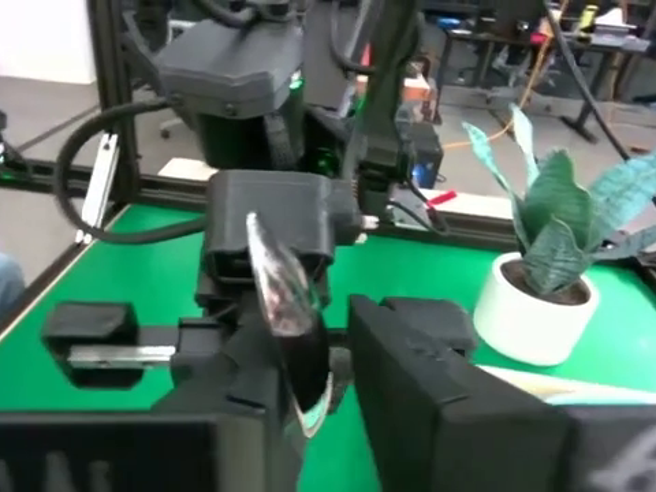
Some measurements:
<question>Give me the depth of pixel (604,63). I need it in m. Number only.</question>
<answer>4.07</answer>
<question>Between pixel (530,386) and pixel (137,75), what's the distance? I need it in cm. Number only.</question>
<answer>57</answer>
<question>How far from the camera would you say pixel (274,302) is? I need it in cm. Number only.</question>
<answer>8</answer>
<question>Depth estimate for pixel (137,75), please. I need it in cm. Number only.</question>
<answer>55</answer>
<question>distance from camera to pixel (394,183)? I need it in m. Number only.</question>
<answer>0.62</answer>
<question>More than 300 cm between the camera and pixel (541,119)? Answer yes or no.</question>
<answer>Yes</answer>
